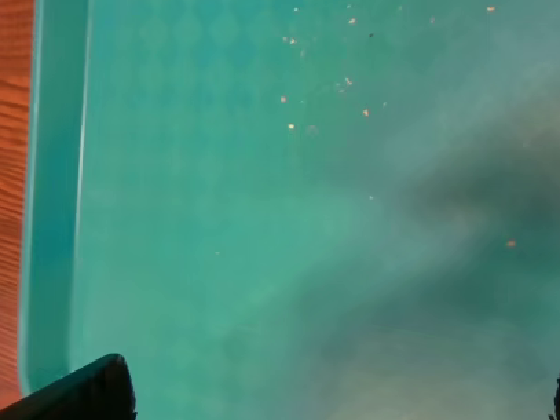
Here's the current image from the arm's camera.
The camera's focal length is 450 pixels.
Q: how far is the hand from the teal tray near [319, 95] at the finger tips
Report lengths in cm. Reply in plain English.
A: Roughly 10.5 cm.
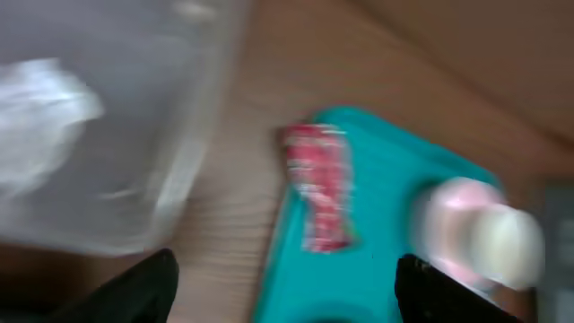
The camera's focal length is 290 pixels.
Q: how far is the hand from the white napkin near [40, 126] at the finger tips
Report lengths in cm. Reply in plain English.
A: Roughly 23.9 cm.
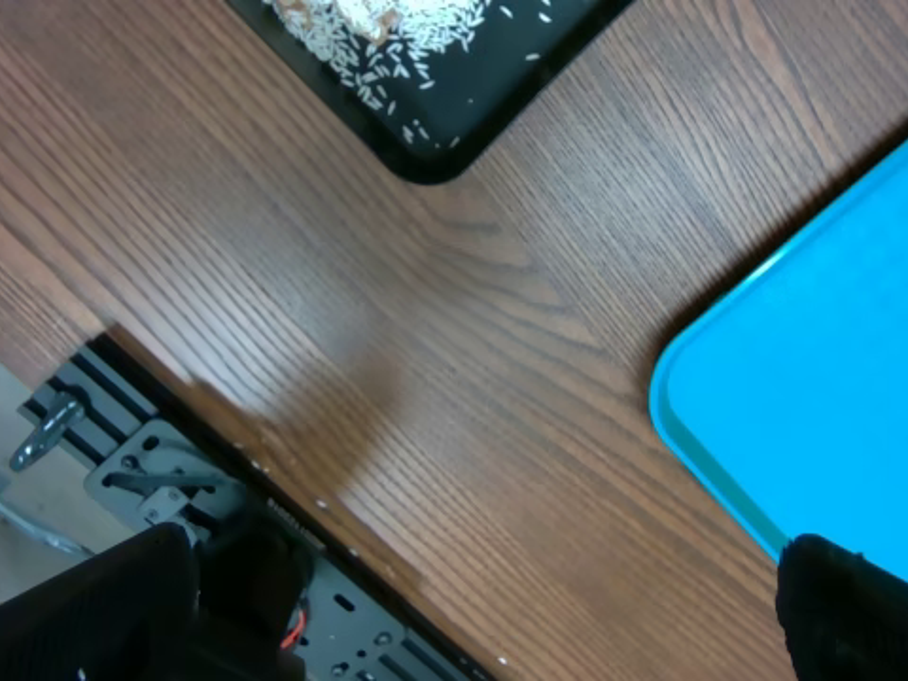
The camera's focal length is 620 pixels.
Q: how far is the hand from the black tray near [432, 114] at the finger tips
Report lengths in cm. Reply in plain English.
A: Roughly 25.4 cm.
